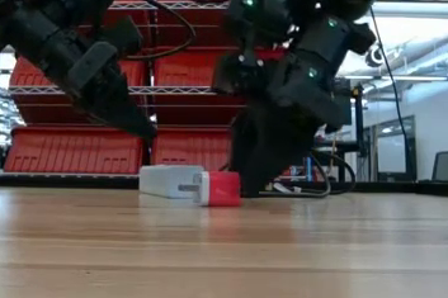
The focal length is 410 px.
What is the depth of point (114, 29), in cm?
45.9
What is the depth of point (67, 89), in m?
0.381
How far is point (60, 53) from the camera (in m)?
0.446
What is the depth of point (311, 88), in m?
0.328
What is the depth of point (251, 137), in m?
0.446
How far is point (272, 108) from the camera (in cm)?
39.0
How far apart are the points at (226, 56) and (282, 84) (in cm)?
7.6
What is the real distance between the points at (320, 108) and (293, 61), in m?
0.094
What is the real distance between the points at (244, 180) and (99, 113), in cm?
17.1
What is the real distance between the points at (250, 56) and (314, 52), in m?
0.071
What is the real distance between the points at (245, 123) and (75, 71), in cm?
19.0
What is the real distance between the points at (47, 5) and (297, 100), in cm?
31.6
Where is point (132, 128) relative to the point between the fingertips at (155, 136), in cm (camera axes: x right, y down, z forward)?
-2.5, -0.9, -1.2
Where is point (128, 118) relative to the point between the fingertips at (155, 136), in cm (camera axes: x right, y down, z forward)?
-2.9, -2.0, -1.4
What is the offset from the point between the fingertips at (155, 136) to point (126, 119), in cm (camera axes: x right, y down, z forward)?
-3.2, -1.8, -1.4
